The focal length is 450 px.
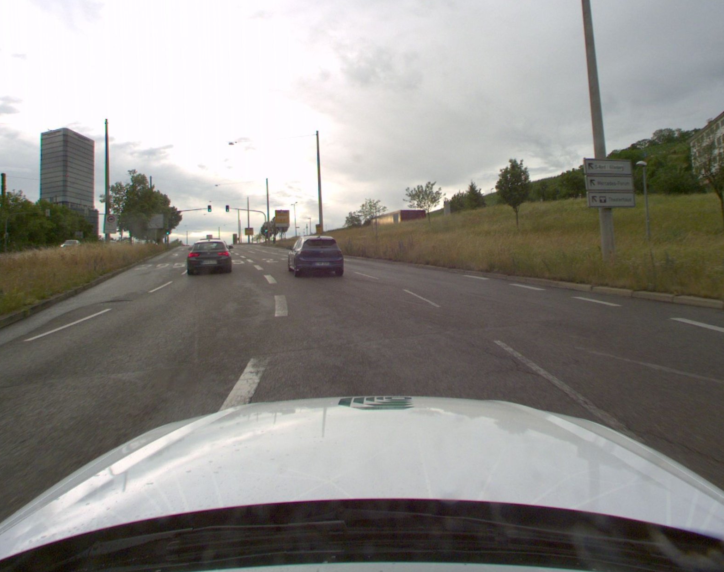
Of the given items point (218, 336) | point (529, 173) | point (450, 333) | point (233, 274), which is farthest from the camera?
point (529, 173)

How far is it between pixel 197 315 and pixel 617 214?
32.7 meters

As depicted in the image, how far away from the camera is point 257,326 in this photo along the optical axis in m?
7.58

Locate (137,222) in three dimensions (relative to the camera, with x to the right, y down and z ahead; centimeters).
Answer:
(-2219, -635, 4428)

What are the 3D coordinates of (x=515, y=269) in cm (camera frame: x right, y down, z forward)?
(524, -57, 1524)

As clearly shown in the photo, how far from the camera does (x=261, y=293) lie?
39.1 ft

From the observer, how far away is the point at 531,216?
38207mm

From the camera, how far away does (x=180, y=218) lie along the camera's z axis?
259ft

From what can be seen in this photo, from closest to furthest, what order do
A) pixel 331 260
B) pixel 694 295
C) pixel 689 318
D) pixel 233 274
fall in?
pixel 689 318 → pixel 694 295 → pixel 331 260 → pixel 233 274

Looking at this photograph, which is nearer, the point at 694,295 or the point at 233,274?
the point at 694,295

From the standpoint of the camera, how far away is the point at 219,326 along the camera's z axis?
7.72 metres

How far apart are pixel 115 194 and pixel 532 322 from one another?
153 feet

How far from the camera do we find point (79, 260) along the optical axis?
19.4m

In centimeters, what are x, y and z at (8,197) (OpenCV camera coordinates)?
(-5451, -1359, 6887)

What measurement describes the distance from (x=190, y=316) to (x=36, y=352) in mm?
2633

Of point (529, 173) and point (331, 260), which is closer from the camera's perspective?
point (331, 260)

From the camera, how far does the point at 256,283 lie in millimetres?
14095

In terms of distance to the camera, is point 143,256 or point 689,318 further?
point 143,256

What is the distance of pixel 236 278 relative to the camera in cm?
1612

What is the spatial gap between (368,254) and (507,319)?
20334mm

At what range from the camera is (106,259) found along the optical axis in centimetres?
2243

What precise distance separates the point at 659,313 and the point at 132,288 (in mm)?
14523

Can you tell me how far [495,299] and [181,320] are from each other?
647 cm
